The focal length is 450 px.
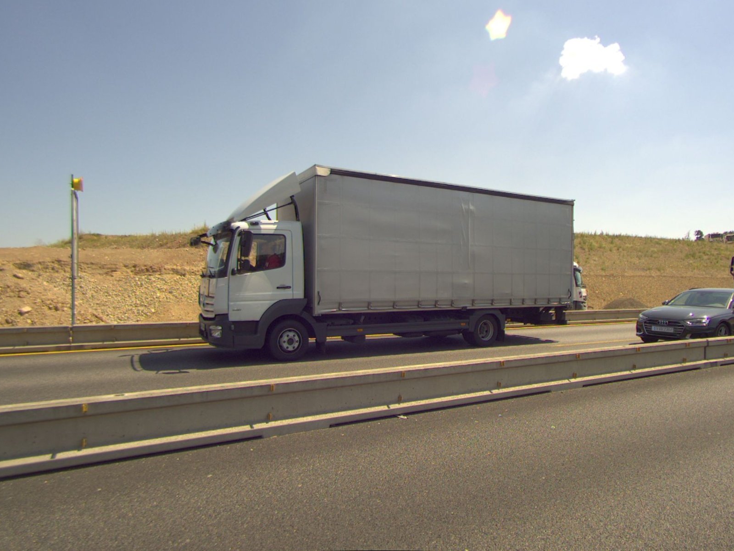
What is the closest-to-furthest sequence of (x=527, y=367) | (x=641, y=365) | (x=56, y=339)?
1. (x=527, y=367)
2. (x=641, y=365)
3. (x=56, y=339)

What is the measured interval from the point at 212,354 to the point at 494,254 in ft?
21.5

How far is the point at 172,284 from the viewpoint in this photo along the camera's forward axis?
3520 centimetres

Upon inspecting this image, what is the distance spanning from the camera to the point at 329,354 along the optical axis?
28.7 ft

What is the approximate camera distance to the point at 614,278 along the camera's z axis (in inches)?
2418

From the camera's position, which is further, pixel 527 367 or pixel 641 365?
pixel 641 365

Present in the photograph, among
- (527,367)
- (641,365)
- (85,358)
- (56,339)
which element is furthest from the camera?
(56,339)

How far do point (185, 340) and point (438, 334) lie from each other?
636 centimetres

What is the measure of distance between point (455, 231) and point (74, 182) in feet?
30.5

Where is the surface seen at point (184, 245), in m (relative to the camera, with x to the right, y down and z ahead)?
(-15.85, -2.47, 39.84)

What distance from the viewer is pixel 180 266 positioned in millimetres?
37093

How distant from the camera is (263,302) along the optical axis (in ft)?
26.9

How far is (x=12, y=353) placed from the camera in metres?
8.66

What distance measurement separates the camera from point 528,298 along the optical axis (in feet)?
36.7

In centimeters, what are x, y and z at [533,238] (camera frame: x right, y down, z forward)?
(421, -89, 1127)

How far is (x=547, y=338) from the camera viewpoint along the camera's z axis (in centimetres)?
1150

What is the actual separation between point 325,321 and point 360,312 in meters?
1.15

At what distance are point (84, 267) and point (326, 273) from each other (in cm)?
3257

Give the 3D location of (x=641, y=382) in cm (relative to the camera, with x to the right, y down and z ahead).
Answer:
(409, 153, 660)

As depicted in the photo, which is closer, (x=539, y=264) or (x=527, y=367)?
(x=527, y=367)

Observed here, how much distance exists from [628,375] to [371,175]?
18.6 ft

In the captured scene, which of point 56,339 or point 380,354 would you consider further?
point 56,339

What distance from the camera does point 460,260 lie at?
10.1 metres
